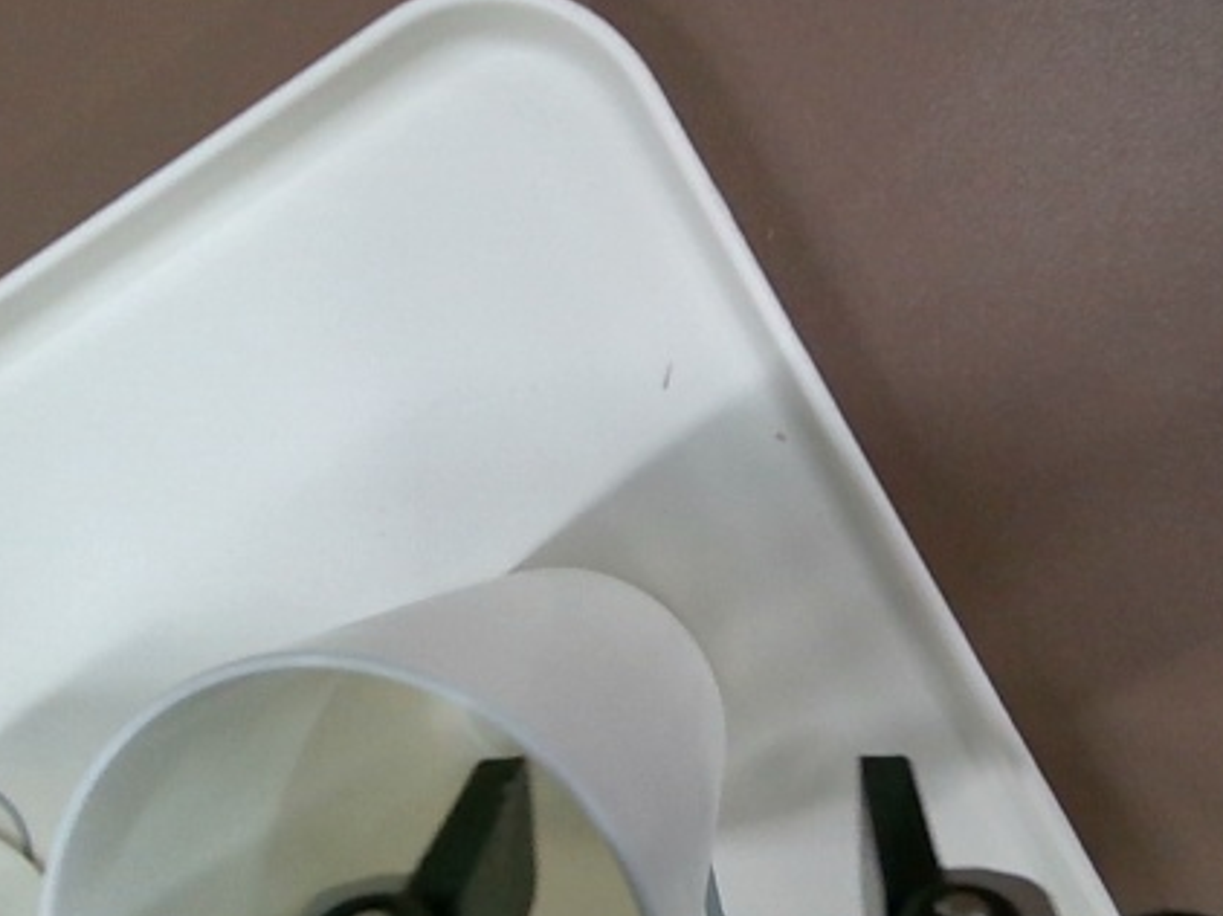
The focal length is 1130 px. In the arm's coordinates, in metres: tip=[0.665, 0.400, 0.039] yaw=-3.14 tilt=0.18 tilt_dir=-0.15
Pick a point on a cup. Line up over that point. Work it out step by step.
Cup: pixel (601, 673)
Where the gripper would land: (689, 808)
Error right in the image ~ -0.011 m
Error up in the image ~ 0.022 m
Image right, in the arm's axes = (cos(yaw), sin(yaw)) = (cos(-3.14), sin(-3.14)) = (-1.000, -0.002)
Image up, in the arm's axes = (-sin(yaw), cos(yaw)) = (0.002, -1.000)
Move = error right * image right + error up * image up = -0.011 * (-1.000, -0.002) + 0.022 * (0.002, -1.000) = (0.011, -0.022) m
Goal = tip + move = (0.665, 0.400) + (0.011, -0.022) = (0.676, 0.378) m
Length of the move = sqrt(0.011**2 + (-0.022)**2) = 0.025 m
Lined up before the move (within 0.02 m)? 0.025 >= 0.02, so no
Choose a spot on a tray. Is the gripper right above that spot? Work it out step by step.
Tray: pixel (352, 282)
Where the gripper would land: (689, 808)
Error right in the image ~ -0.072 m
Error up in the image ~ 0.078 m
Image right, in the arm's axes = (cos(yaw), sin(yaw)) = (cos(-3.14), sin(-3.14)) = (-1.000, -0.002)
Image up, in the arm's axes = (-sin(yaw), cos(yaw)) = (0.002, -1.000)
Move = error right * image right + error up * image up = -0.072 * (-1.000, -0.002) + 0.078 * (0.002, -1.000) = (0.072, -0.078) m
Goal = tip + move = (0.665, 0.400) + (0.072, -0.078) = (0.737, 0.322) m
Length of the move = sqrt(0.072**2 + (-0.078)**2) = 0.106 m
Lined up (within 0.02 m)? 0.106 >= 0.02, so no
